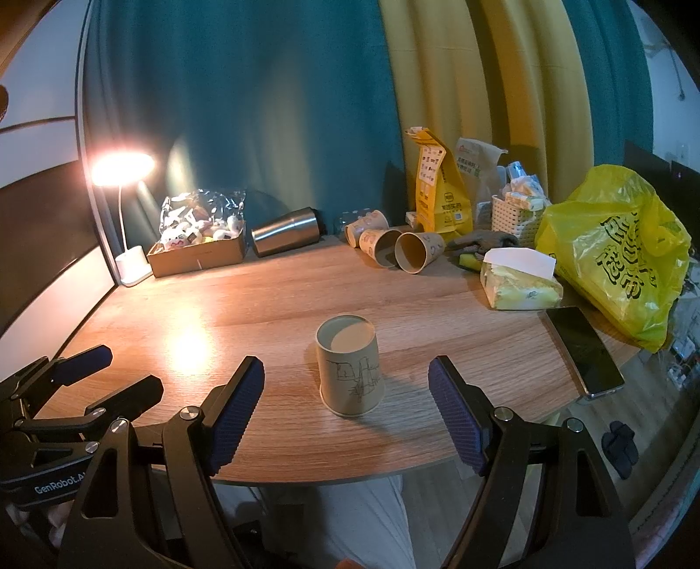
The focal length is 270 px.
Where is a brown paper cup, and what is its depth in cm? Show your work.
Location: (346, 340)
Edge pixels: (319, 368), (378, 362)
Span in the image = √((378 − 319)² + (368 − 362)²) = 59 px
Physical span ≈ 5.4 cm
Depth = focal length × physical span ÷ span in the image = 270 × 5.4 ÷ 59 = 24.7 cm
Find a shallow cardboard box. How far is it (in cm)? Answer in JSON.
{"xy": [227, 251], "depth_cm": 57.2}
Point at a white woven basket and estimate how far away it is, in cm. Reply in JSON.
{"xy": [519, 222], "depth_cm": 43.0}
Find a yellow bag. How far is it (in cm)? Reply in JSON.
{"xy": [443, 206], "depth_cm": 51.0}
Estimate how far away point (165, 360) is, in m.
0.322
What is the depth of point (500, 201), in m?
0.462
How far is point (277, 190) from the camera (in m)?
0.658
